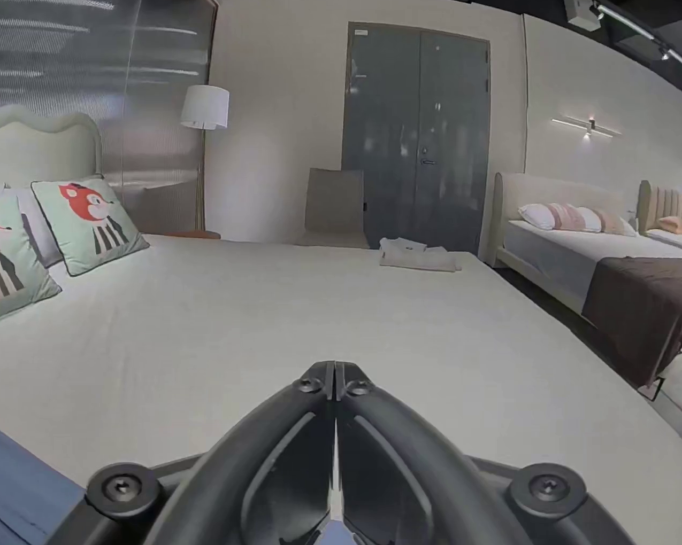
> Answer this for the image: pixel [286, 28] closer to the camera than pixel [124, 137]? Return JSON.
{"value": false}
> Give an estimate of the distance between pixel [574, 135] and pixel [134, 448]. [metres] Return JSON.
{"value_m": 4.0}
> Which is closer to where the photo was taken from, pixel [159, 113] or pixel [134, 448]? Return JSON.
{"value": "pixel [134, 448]"}
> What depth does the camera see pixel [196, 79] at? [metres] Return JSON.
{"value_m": 2.2}
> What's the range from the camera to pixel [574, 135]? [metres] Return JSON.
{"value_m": 2.5}
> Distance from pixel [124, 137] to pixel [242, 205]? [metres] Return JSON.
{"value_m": 1.4}
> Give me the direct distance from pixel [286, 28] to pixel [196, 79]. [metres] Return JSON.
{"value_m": 1.0}
